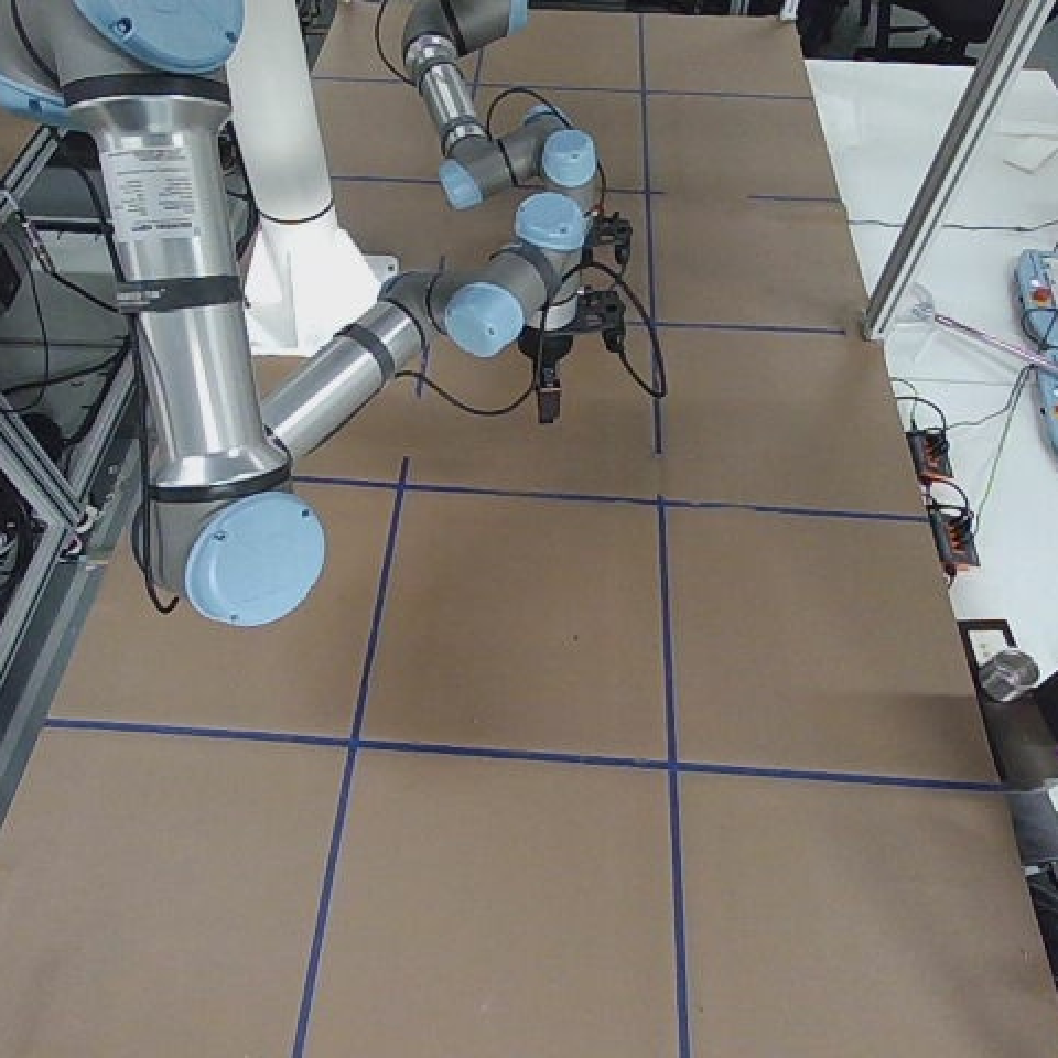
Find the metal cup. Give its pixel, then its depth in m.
(1003, 675), 1.086 m
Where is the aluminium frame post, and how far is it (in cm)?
(1017, 34), 101.5 cm
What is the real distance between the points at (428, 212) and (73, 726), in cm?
114.5
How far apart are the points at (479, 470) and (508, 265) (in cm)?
44.8
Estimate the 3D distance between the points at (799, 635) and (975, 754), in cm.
24.9
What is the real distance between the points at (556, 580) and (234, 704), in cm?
46.1
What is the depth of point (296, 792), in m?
0.990
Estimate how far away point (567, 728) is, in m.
1.032
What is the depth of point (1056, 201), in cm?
185.7
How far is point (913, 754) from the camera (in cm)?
101.4
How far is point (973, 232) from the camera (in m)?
1.789
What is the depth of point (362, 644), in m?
1.104
